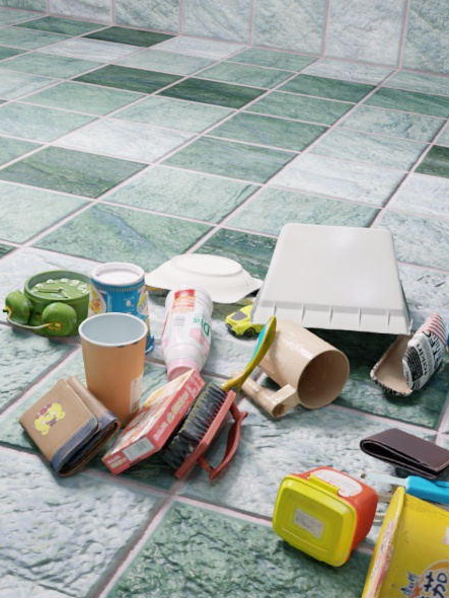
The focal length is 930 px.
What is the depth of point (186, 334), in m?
1.223
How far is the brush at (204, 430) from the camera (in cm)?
108.2
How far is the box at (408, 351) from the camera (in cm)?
126.9
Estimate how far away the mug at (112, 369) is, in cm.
110.6
